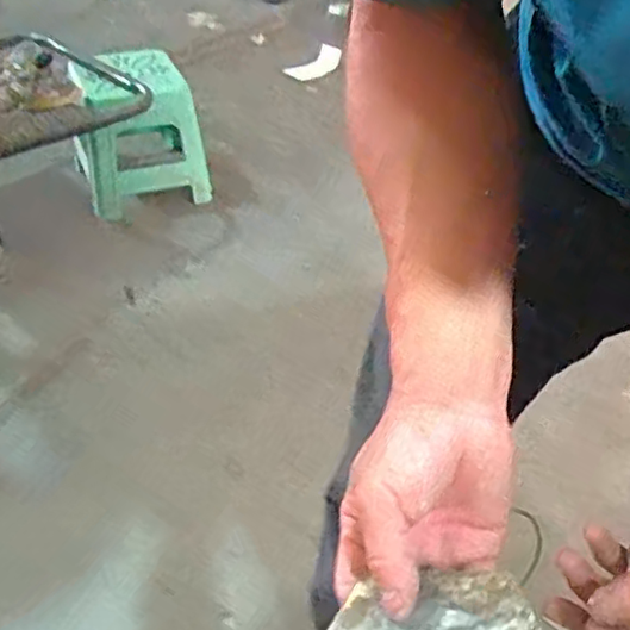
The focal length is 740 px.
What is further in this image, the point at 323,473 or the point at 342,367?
the point at 342,367

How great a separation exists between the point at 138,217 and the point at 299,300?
15.72 inches

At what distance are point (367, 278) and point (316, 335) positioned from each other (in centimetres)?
19.6

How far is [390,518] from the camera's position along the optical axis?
343 mm

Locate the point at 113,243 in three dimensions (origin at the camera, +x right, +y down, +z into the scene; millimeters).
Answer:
(-448, -157, 1693)

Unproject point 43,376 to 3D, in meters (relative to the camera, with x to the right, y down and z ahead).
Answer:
(-0.464, 0.108, 1.288)

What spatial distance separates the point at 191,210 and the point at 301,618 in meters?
0.986

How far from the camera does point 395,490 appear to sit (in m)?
0.338

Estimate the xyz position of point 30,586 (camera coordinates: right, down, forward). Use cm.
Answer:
(-43.1, 41.3, 111.6)

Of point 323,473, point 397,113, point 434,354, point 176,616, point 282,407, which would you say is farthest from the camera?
point 282,407

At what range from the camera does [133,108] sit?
61.20 inches

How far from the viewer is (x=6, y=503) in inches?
44.88

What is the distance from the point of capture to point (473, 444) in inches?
13.96

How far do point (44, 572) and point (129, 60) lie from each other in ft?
3.642

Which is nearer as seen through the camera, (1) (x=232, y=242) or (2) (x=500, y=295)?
(2) (x=500, y=295)

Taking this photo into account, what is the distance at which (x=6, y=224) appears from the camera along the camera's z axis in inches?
58.97

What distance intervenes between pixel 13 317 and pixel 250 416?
1.628ft

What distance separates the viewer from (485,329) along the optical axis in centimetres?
37.0

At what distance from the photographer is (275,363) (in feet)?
4.650

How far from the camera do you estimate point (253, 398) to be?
4.439 ft

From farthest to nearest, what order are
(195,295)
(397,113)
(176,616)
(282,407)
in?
(195,295) > (282,407) > (176,616) > (397,113)

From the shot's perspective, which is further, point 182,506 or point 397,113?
point 182,506

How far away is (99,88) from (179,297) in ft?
1.498
